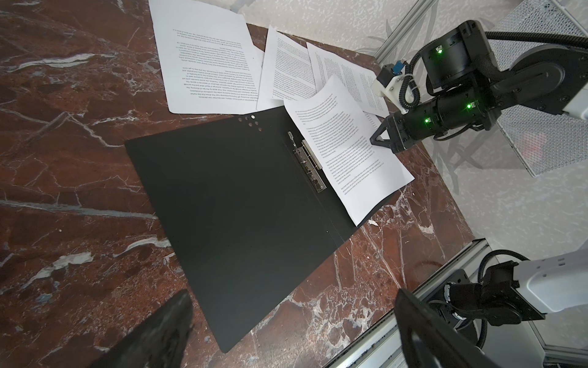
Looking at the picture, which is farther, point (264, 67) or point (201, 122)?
point (264, 67)

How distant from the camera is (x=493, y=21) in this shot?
584 mm

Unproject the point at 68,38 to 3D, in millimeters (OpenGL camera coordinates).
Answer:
(-355, 213, -325)

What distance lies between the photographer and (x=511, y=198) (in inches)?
23.46

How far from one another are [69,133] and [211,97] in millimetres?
210

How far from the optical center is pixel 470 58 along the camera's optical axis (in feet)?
0.927

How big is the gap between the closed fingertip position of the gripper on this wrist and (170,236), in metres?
0.253

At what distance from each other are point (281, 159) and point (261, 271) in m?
0.200

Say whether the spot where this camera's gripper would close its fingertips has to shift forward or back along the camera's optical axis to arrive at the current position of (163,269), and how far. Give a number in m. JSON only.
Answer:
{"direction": "forward", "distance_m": 0.171}

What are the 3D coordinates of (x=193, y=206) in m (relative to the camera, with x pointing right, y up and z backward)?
(-0.150, -0.034, -0.310)

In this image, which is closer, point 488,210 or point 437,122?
point 437,122

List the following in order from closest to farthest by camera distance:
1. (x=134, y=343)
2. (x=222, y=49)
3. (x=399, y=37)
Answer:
1. (x=134, y=343)
2. (x=222, y=49)
3. (x=399, y=37)

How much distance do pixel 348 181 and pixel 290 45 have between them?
40.7 centimetres

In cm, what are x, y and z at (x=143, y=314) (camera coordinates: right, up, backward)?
(-17.5, -14.4, -24.1)

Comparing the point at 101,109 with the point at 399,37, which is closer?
the point at 101,109

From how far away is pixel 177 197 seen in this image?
30.5 centimetres

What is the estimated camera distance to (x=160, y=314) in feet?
0.252

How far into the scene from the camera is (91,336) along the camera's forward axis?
21.7cm

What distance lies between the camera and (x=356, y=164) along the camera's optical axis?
19.20 inches

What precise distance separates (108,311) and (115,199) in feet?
0.408

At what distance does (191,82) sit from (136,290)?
33.3cm

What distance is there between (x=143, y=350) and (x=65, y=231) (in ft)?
0.909

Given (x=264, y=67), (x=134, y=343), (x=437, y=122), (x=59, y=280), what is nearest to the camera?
(x=134, y=343)

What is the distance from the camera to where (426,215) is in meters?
0.570

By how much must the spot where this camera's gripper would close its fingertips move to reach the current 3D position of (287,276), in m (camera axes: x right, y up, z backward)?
(-0.009, -0.090, -0.238)

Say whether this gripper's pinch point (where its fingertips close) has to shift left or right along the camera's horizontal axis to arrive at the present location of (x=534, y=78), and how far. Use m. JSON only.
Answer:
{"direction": "right", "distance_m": 0.280}

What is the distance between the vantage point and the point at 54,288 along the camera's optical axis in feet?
0.716
